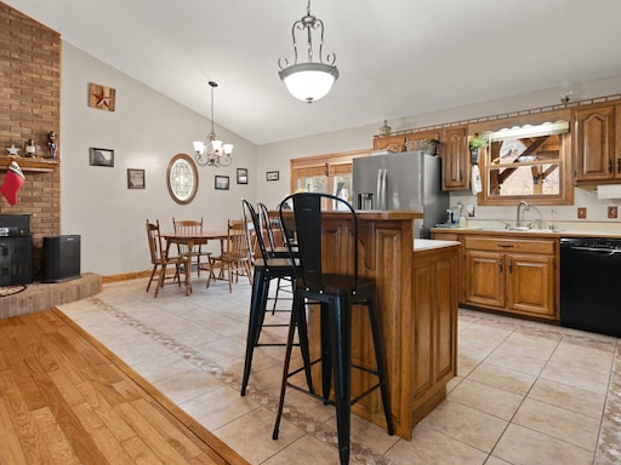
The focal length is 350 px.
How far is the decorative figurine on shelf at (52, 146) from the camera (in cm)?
477.0
